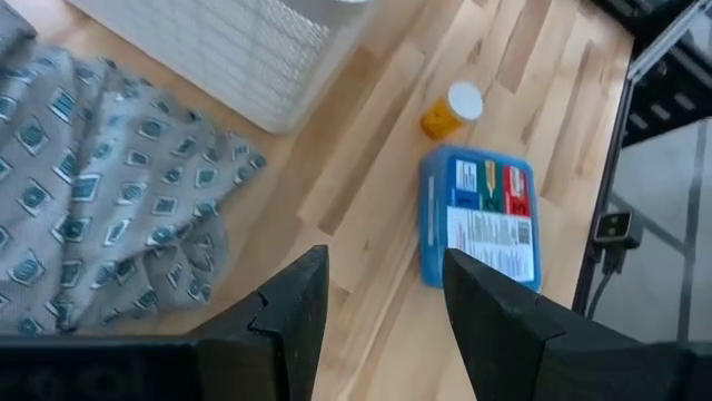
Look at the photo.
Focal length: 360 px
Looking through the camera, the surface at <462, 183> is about 39.4 cm away.
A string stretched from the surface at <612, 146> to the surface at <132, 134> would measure 64.6 cm.
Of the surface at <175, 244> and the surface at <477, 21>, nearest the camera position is the surface at <175, 244>.
